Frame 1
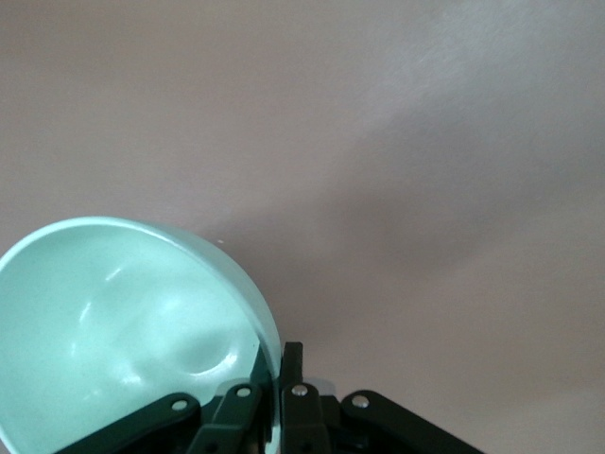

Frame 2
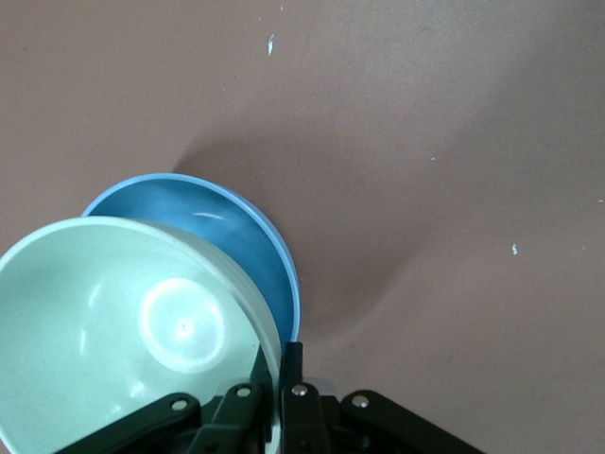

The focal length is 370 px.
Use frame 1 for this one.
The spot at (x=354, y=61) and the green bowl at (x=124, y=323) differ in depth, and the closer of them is the green bowl at (x=124, y=323).
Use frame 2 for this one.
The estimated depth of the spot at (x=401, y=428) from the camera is 4 in.
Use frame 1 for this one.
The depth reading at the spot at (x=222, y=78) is 13 in.
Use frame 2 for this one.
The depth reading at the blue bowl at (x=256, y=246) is 8 in.
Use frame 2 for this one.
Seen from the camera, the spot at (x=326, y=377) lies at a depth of 9 in.
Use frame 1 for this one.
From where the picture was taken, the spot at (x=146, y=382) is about 8 in away.
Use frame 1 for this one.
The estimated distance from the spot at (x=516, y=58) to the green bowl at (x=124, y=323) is 13 in.
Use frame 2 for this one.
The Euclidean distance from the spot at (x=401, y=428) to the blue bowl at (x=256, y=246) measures 5 in.
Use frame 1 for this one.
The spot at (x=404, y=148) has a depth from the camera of 12 in.
